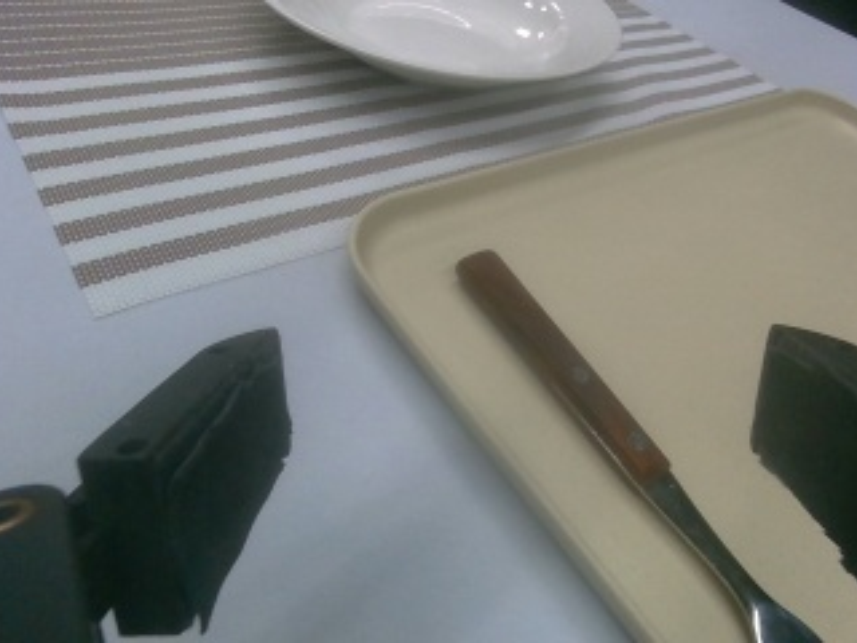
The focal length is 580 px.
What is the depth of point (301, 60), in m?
0.31
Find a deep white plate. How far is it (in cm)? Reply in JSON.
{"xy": [464, 44], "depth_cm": 35.6}
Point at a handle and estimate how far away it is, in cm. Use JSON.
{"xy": [494, 285], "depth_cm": 20.8}
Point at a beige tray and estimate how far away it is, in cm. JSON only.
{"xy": [745, 218], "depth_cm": 28.9}
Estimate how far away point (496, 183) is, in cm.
25.8
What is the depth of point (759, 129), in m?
0.36
